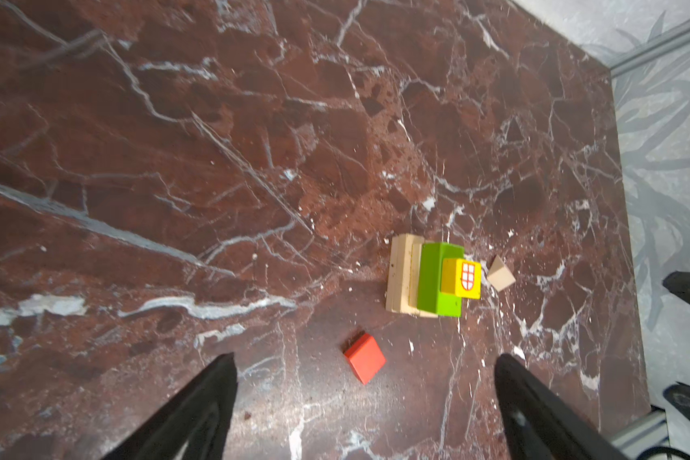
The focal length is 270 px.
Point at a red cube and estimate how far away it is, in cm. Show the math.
Position in the image: (364, 357)
Opposite edges: (352, 345), (378, 370)
Apparent span = √((378 - 352)² + (370 - 345)²) = 36 px
Actual span ≈ 3.5 cm
Depth = focal length × actual span / apparent span = 270 × 3.5 / 36 = 26.2 cm
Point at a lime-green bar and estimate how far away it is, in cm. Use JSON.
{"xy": [433, 280], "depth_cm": 25.2}
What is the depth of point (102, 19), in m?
0.215
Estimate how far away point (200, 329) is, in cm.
21.9
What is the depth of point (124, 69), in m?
0.217
